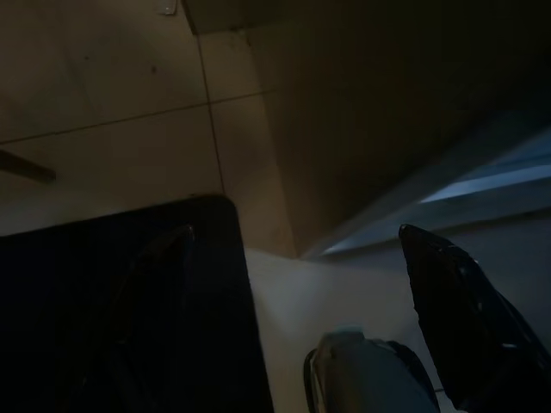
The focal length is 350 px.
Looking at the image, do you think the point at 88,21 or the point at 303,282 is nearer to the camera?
the point at 303,282

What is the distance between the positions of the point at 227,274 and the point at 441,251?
55.0 cm

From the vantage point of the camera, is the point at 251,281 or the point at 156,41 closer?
the point at 251,281

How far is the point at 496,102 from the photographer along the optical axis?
0.282 feet

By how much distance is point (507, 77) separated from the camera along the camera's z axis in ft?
0.263

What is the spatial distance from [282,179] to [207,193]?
14.4 centimetres

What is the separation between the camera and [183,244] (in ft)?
0.329

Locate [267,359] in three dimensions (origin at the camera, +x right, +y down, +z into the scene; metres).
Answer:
(-0.016, 0.259, 0.579)

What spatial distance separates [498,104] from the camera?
86mm

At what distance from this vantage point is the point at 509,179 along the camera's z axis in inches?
12.03

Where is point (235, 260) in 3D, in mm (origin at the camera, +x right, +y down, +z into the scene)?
(-73, 96, 613)

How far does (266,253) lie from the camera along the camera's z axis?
0.615 metres

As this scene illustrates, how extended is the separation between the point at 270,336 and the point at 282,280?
9.8 cm

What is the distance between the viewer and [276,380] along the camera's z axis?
57.2 cm

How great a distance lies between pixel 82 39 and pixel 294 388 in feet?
2.829

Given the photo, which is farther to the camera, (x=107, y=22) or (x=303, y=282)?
(x=107, y=22)

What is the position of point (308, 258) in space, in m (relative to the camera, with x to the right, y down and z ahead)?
(0.057, 0.092, 0.610)

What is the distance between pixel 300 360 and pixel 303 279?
0.446ft

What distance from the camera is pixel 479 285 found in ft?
0.241

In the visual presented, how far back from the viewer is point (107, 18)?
0.778 meters
